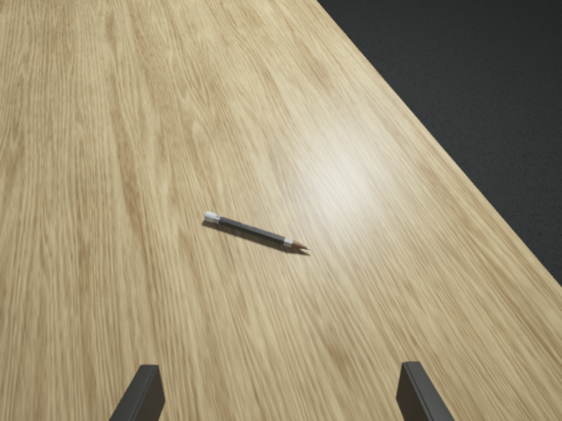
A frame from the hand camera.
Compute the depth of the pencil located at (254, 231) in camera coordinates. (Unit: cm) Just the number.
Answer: 24.2
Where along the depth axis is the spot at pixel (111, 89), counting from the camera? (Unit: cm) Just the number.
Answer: 32.9
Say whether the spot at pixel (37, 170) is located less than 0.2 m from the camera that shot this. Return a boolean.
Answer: false
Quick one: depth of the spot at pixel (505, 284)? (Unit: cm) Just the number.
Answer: 23.9
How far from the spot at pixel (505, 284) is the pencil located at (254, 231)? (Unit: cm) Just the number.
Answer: 19.9
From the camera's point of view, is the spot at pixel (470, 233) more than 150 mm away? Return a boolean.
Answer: true
